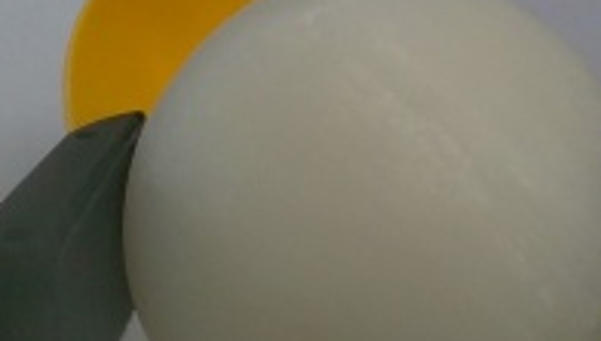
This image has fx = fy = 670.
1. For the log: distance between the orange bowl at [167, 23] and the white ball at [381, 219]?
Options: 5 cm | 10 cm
10 cm
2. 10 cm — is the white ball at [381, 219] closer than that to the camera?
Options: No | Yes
Yes
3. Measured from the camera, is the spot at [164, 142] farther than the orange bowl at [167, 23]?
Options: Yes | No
No
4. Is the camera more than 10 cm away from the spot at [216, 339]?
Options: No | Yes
No
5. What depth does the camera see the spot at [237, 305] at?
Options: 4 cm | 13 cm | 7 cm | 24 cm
7 cm
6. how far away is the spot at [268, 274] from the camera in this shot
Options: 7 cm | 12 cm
7 cm
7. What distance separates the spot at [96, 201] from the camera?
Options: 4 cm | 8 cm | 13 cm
8 cm
